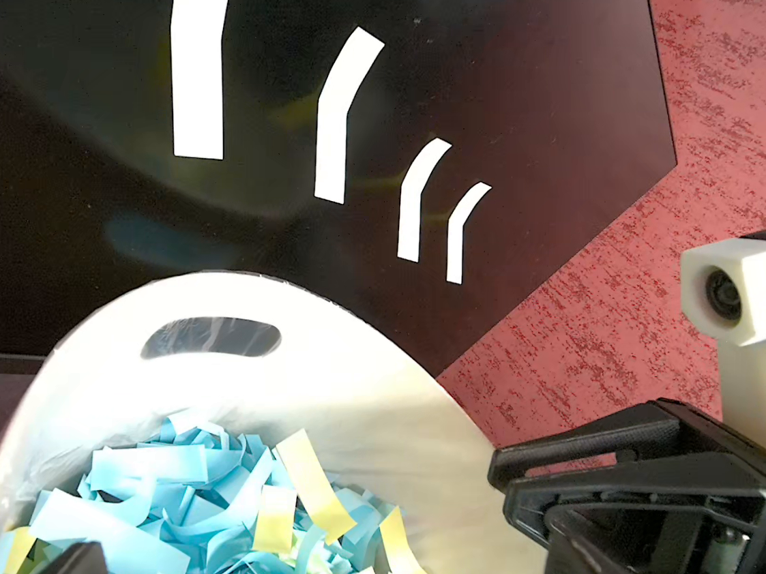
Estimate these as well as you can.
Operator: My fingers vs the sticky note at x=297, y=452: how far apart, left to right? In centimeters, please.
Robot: 1.8 cm left
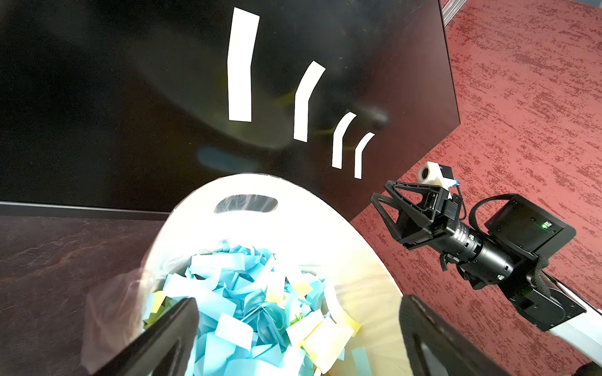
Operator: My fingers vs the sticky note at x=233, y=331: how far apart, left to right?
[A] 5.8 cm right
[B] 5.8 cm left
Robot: [B]
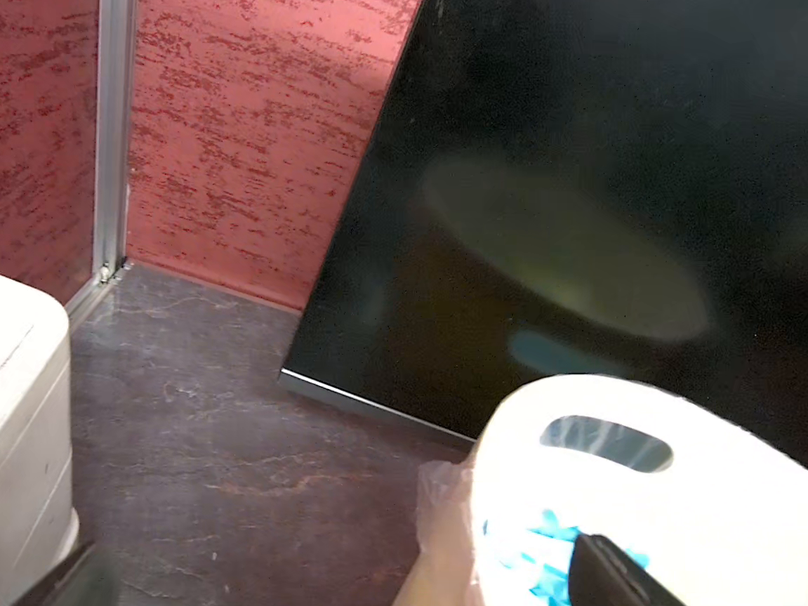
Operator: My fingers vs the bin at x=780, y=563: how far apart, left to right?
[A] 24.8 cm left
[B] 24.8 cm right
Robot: [B]
